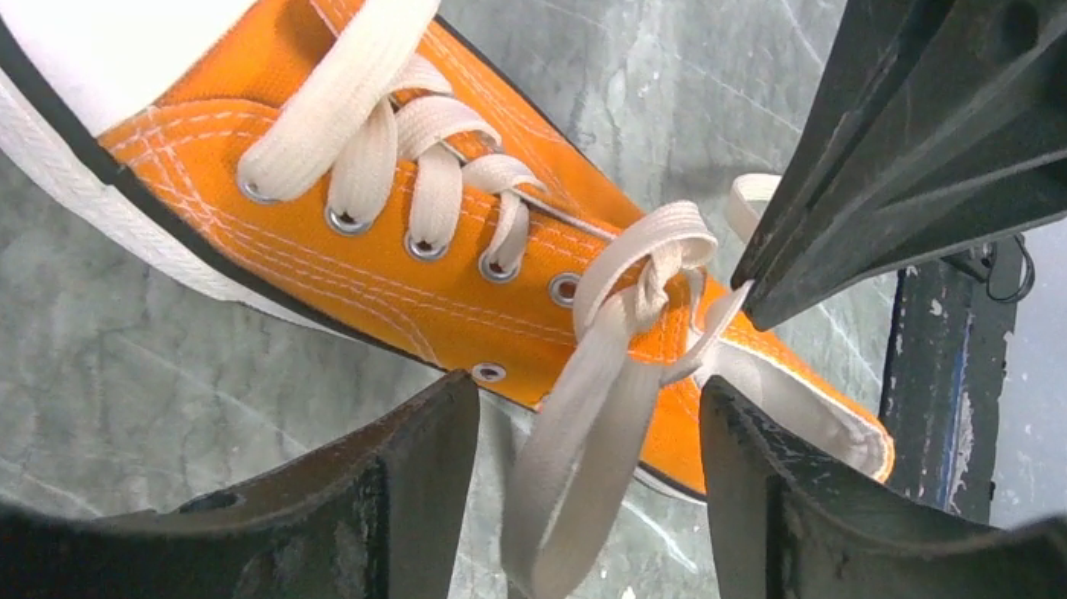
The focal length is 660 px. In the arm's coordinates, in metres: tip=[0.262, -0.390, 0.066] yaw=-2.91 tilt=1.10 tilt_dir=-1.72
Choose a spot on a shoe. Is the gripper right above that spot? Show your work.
Shoe: pixel (351, 267)
Where the gripper would land: (587, 386)
Error right in the picture ≈ -0.048 m
Error up in the picture ≈ 0.025 m
Picture right, in the arm's axes = (cos(yaw), sin(yaw)) = (cos(-2.91), sin(-2.91)) = (-0.973, -0.230)
Picture up, in the arm's axes = (-sin(yaw), cos(yaw)) = (0.230, -0.973)
Move = error right * picture right + error up * picture up = -0.048 * (-0.973, -0.230) + 0.025 * (0.230, -0.973) = (0.052, -0.013) m
Target = tip + move = (0.262, -0.390) + (0.052, -0.013) = (0.314, -0.403) m
Length of the move = sqrt(0.052^2 + (-0.013)^2) = 0.054 m
Lined up (within 0.02 m)? 0.054 >= 0.02, so no
